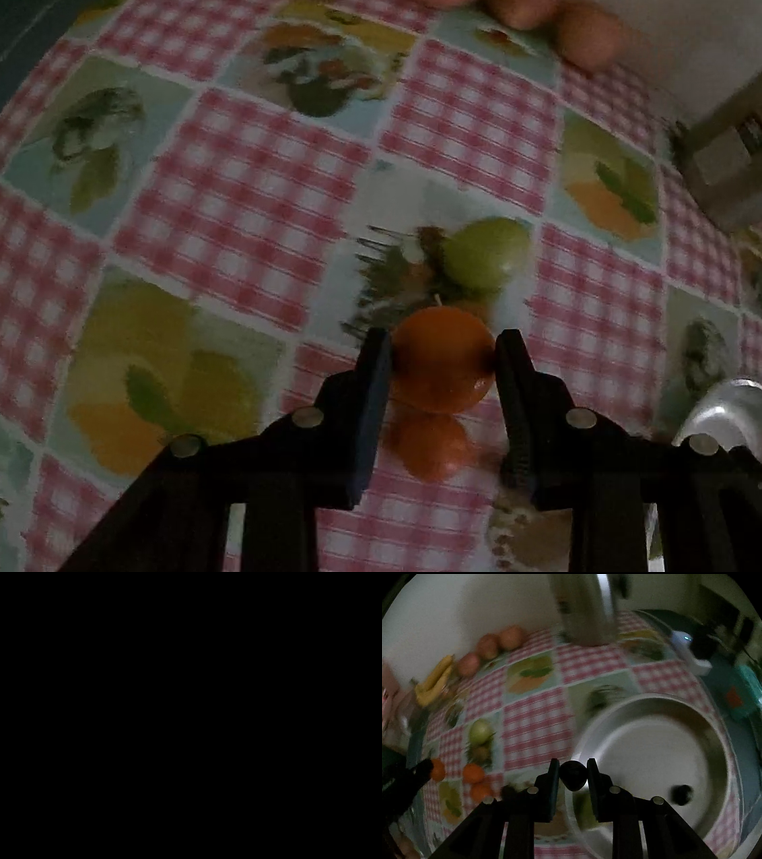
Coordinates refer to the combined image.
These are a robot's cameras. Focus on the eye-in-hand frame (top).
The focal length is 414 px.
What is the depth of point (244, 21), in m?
0.26
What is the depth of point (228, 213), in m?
0.21
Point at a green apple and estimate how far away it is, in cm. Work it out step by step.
Position in the image: (486, 253)
Edge pixels: (442, 256), (526, 256)
Span in pixels = 526 - 442 = 84 px
True span ≈ 4.7 cm
Distance = focal length * true span / span in pixels = 414 * 4.7 / 84 = 23.2 cm
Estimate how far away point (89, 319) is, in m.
0.16
